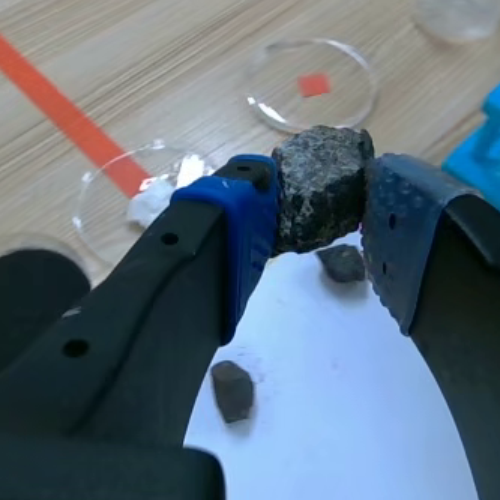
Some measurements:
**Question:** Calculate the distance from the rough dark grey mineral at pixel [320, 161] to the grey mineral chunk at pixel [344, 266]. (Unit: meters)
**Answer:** Close to 0.179 meters.

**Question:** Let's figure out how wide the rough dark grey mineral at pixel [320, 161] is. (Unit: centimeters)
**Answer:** About 2.1 centimeters.

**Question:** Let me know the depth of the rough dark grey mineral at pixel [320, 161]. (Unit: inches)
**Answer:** Somewhere near 5.7 inches.

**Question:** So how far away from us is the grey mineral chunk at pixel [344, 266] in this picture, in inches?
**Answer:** 12.4 inches.

